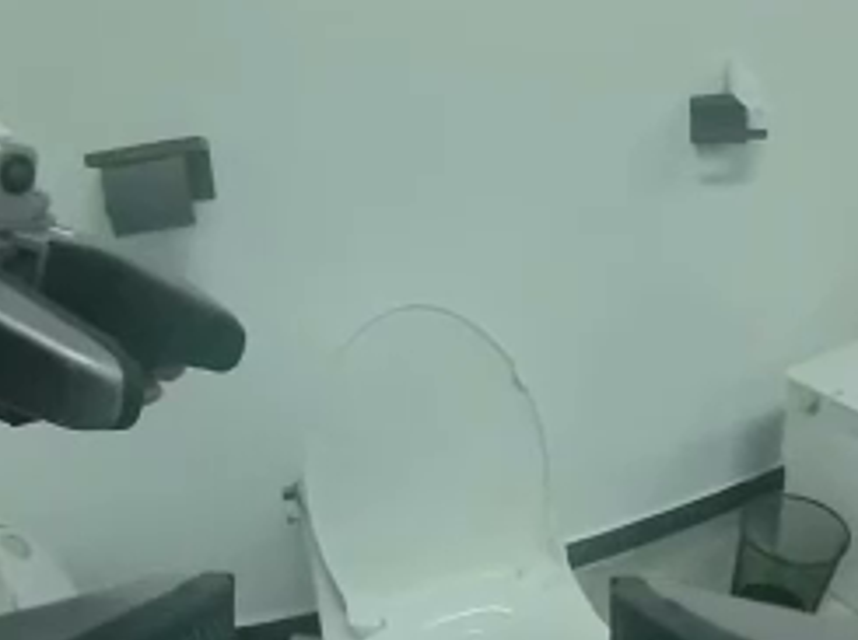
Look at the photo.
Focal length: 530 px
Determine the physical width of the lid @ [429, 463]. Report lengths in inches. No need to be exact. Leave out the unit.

13

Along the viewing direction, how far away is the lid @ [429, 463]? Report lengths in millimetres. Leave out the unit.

723

